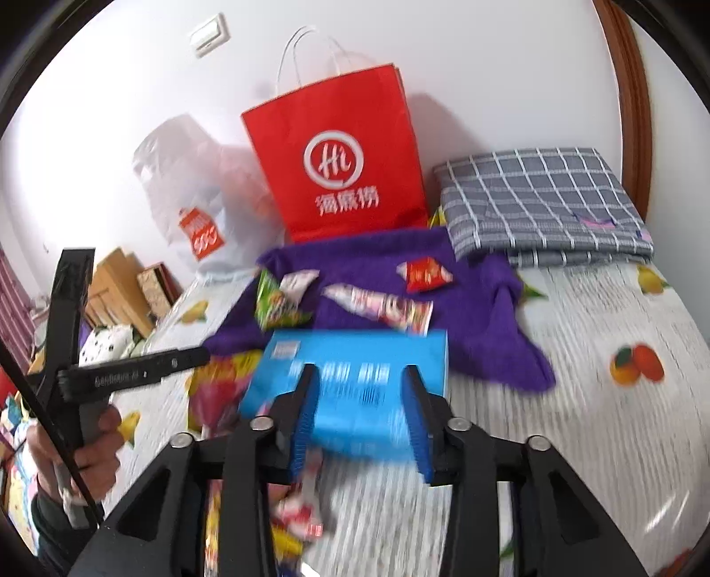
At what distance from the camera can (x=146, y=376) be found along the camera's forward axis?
13.5 centimetres

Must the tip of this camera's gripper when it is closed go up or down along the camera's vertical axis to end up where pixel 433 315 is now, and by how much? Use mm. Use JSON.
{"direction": "up", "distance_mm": 23}

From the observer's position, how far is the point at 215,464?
62 mm

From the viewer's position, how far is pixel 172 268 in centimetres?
71.7

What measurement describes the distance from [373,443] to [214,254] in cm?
42.3

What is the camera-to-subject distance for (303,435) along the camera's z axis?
8.3 cm

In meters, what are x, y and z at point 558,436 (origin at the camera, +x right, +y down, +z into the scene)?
(0.154, 0.105, 0.153)

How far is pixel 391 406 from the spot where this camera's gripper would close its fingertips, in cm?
4.6

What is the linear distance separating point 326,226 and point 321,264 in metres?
0.06

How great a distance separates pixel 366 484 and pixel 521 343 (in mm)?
165

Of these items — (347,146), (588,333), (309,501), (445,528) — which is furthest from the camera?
(347,146)

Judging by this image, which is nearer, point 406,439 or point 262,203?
point 406,439

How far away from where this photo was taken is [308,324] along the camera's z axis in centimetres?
32.5

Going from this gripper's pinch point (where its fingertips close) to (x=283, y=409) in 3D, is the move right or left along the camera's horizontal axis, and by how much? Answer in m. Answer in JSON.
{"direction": "left", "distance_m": 0.027}

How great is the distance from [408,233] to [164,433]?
421 millimetres

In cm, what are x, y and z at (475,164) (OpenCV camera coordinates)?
(19.3, -23.1, 38.7)

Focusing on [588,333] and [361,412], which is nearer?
[361,412]

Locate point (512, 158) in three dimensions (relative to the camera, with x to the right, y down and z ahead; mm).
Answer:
(257, -243, 364)

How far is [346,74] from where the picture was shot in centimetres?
25.3

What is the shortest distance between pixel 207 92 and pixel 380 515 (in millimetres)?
708

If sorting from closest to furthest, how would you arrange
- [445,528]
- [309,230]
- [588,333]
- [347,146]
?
[445,528] < [588,333] < [347,146] < [309,230]

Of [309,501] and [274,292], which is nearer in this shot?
[309,501]

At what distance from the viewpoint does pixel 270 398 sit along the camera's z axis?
0.19 m

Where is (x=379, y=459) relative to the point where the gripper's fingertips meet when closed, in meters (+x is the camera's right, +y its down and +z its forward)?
(0.013, 0.080, 0.050)

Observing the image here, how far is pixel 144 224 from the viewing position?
0.62 metres

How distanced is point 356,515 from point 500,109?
1.885 feet

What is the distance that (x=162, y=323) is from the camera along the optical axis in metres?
0.44
